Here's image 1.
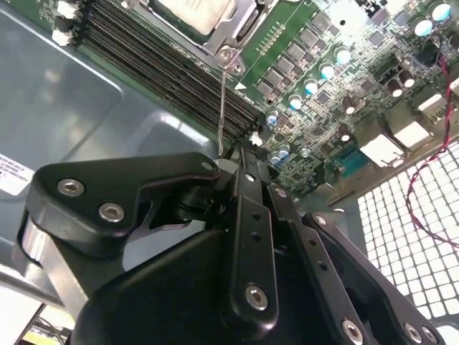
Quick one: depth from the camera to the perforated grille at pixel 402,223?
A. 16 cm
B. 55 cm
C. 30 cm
A
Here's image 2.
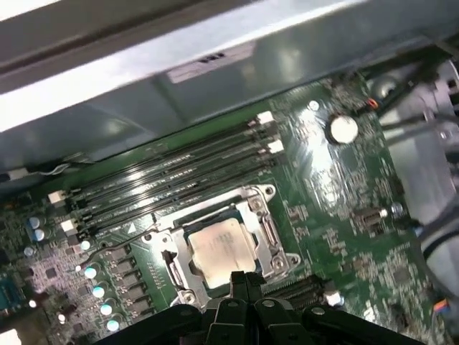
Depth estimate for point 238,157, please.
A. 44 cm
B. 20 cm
B
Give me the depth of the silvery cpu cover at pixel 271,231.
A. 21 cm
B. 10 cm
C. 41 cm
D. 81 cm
A
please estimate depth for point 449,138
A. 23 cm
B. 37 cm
A
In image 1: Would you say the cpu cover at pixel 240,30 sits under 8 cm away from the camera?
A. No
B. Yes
A
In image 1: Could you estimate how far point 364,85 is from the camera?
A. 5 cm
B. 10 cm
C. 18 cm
C
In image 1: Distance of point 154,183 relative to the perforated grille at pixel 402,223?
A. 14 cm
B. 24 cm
A
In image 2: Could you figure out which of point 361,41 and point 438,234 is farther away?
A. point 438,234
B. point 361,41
A
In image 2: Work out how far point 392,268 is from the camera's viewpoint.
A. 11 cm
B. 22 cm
B
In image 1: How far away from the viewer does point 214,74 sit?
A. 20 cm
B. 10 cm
A
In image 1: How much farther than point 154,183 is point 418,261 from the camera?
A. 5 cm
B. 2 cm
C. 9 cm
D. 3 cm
A
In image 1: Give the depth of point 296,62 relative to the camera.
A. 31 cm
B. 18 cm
B
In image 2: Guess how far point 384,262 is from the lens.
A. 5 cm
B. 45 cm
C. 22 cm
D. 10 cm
C
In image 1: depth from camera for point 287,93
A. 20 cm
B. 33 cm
A
